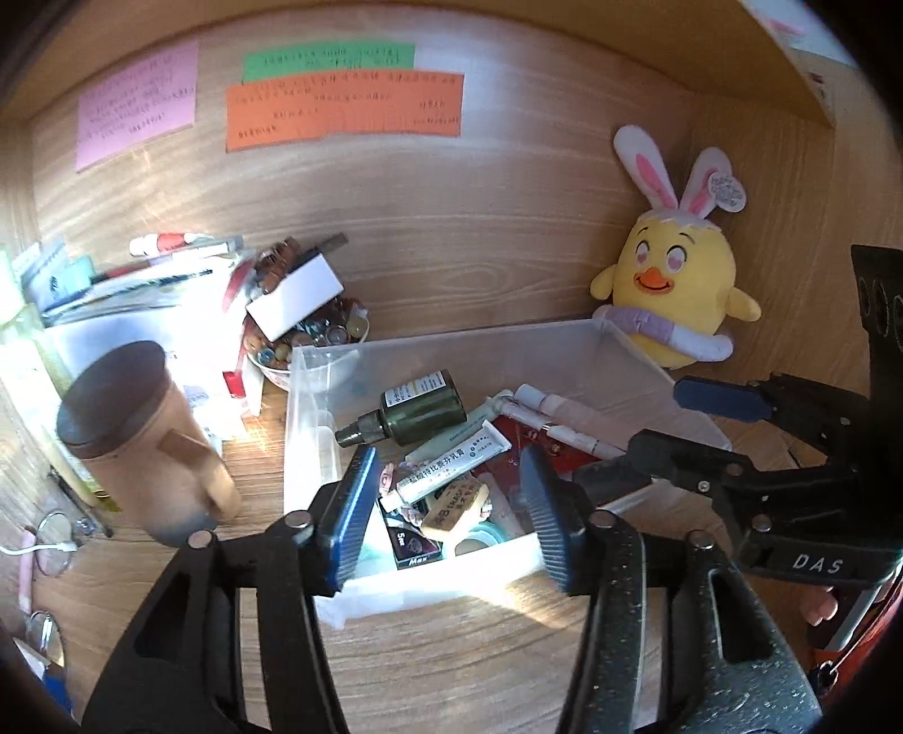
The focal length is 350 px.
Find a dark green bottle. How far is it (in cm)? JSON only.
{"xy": [412, 411], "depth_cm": 22.7}
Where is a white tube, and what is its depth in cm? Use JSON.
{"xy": [487, 442], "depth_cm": 20.9}
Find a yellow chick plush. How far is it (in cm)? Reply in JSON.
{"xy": [672, 291], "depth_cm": 29.1}
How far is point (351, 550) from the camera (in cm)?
8.2
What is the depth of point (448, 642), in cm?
14.4
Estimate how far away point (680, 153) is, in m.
0.321
